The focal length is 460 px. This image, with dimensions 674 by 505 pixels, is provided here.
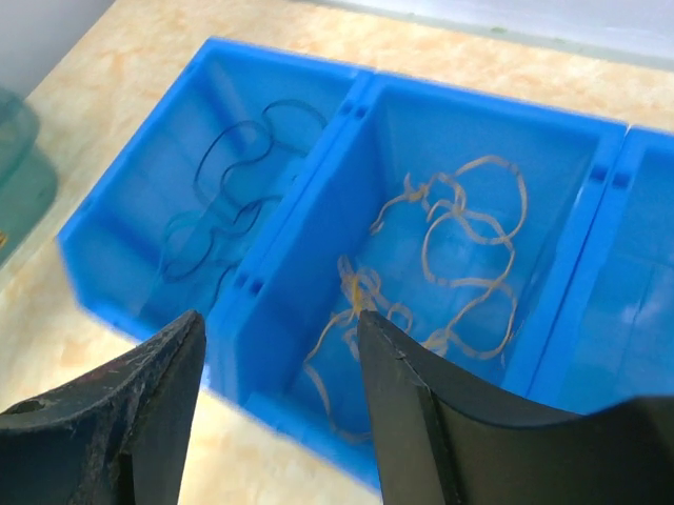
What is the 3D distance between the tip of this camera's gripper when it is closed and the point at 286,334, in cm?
16.1

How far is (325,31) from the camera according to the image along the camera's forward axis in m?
0.509

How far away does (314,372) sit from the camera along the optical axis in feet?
1.114

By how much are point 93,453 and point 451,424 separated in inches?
2.04

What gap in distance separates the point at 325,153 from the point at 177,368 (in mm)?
208

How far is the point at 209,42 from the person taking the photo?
0.361 m

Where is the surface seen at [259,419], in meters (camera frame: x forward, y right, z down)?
(0.282, -0.049, 0.105)

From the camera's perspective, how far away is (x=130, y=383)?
0.269 ft

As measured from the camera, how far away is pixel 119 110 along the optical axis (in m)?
0.516

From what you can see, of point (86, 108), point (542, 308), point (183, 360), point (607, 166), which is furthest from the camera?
point (86, 108)

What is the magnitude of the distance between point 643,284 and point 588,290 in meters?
0.138

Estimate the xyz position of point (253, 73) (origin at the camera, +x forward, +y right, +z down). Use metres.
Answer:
(0.361, -0.068, -0.144)

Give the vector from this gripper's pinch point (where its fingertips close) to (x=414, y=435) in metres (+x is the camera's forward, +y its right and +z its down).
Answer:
(-0.061, 0.032, 0.013)

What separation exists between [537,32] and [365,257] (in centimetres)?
29.2

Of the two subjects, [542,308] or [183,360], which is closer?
[183,360]

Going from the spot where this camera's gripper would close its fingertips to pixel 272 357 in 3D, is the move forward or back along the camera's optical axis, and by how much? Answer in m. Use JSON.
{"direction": "forward", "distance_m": 0.148}

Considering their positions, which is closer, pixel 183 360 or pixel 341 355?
pixel 183 360

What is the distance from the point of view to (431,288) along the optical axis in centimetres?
35.2

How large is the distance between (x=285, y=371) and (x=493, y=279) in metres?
0.167

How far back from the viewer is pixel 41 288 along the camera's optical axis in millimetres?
423

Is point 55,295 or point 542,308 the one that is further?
point 55,295

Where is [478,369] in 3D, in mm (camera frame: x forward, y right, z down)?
(321, 96, 81)

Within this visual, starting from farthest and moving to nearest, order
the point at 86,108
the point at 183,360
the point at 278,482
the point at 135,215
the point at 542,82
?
the point at 86,108 → the point at 542,82 → the point at 135,215 → the point at 278,482 → the point at 183,360

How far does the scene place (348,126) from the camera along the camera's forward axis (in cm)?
29.7

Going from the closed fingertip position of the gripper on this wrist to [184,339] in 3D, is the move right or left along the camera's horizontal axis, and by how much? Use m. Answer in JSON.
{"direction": "left", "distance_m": 0.022}

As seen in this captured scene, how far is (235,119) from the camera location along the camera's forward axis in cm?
40.7

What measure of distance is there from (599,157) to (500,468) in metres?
0.248
